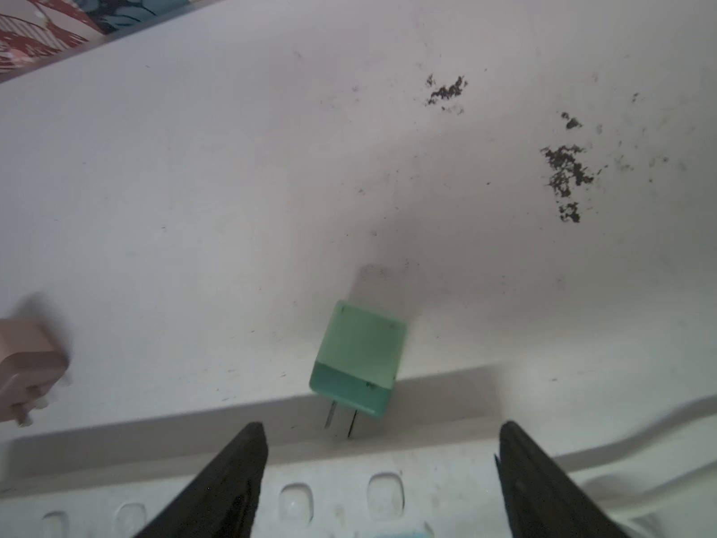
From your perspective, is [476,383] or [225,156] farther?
[225,156]

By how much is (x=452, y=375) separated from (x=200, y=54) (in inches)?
11.36

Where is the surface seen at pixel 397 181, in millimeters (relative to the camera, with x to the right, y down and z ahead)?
(26, -53, 193)

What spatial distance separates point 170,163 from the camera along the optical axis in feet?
0.76

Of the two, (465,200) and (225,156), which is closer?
(465,200)

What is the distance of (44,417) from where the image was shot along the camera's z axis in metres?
0.21

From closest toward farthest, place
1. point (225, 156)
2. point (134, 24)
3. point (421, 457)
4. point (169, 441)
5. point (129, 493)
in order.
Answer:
point (421, 457) < point (129, 493) < point (169, 441) < point (225, 156) < point (134, 24)

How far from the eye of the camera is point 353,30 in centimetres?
22.1

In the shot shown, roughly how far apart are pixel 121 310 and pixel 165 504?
11.9 cm

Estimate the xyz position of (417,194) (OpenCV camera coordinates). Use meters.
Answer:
(0.038, -0.044, 0.188)

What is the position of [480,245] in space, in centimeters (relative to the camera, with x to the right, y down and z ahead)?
(7.3, -1.3, 17.4)

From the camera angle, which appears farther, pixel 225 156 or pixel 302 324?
pixel 225 156

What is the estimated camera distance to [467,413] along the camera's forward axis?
6.32 inches

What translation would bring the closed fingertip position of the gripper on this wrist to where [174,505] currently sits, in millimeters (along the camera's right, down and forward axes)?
(-45, -3, -28)

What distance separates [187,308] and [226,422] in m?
0.07

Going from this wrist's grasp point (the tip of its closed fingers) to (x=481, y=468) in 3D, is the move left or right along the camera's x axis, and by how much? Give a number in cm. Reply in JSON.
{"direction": "right", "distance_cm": 4.8}

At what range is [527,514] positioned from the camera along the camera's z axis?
0.248 feet

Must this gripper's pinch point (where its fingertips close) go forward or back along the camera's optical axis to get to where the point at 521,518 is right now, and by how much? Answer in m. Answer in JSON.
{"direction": "back", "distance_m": 0.017}

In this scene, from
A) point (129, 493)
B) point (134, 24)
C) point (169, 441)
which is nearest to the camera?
point (129, 493)

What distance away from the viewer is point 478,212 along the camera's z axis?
0.585 feet

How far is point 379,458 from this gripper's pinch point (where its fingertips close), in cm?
5.5

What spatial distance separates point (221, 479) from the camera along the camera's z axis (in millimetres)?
74

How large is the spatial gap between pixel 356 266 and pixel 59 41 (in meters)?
0.36

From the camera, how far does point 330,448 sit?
5.96 inches

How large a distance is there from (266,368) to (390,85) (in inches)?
7.57

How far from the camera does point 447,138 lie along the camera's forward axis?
191 mm

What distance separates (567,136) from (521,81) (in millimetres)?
46
